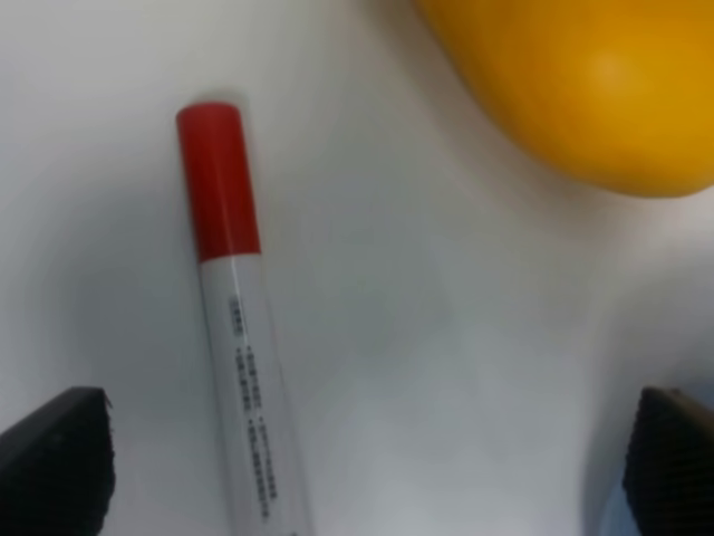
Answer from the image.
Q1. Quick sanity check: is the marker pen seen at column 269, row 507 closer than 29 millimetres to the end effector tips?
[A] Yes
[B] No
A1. B

